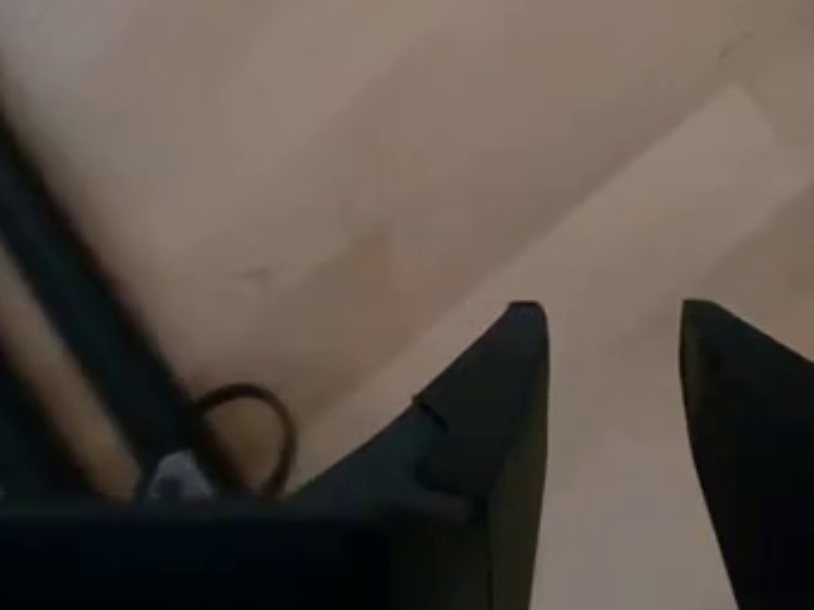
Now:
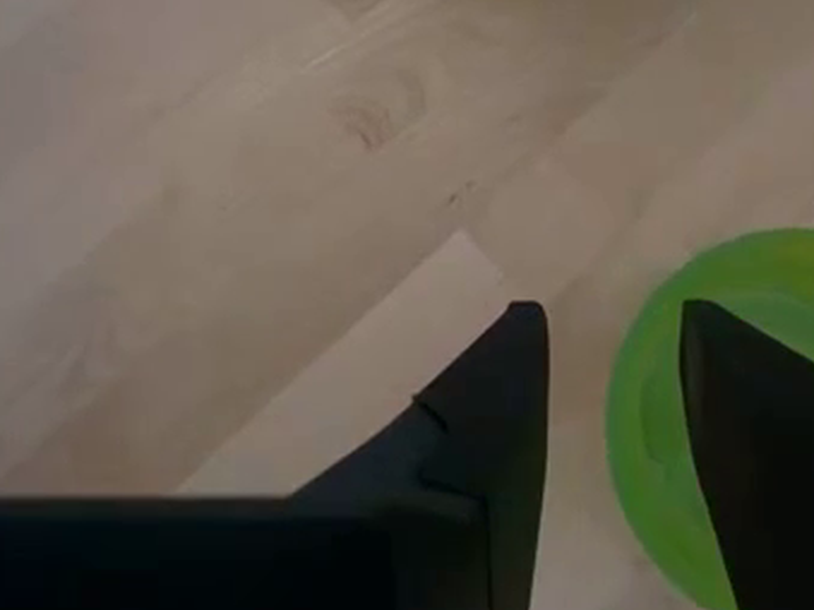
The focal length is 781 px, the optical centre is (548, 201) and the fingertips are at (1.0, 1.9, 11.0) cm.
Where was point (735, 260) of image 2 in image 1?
out of view
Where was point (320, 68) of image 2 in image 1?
out of view
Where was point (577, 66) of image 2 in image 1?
out of view
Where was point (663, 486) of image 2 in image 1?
out of view
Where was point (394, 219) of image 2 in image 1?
[662, 70]
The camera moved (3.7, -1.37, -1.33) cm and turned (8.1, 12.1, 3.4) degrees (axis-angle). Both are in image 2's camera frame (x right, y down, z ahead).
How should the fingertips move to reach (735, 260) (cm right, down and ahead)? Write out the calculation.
Same point in image 1: out of view, so can't triangulate
Depth by eye ≈ 28.2 cm
Right of the camera = (x - centre x) * depth / focal length = (735 - 548) * 28.2 / 781 = 6.8 cm
Down from the camera = (y - centre y) * depth / focal length = (260 - 201) * 28.2 / 781 = 2.1 cm
Offset = (right, down, depth) - fingertips = (6.8, 2.1, 28.2) - (1.0, 1.9, 11.0) = (5.8, 0.2, 17.2) cm
Between the fingers? no
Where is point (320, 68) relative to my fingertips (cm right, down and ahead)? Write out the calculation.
Same point in image 1: out of view, so can't triangulate
Depth by eye ≈ 29.9 cm
Right of the camera = (x - centre x) * depth / focal length = (320 - 548) * 29.9 / 781 = -8.7 cm
Down from the camera = (y - centre y) * depth / focal length = (68 - 201) * 29.9 / 781 = -5.1 cm
Offset = (right, down, depth) - fingertips = (-8.7, -5.1, 29.9) - (1.0, 1.9, 11.0) = (-9.7, -7.0, 18.9) cm
Between the fingers? no
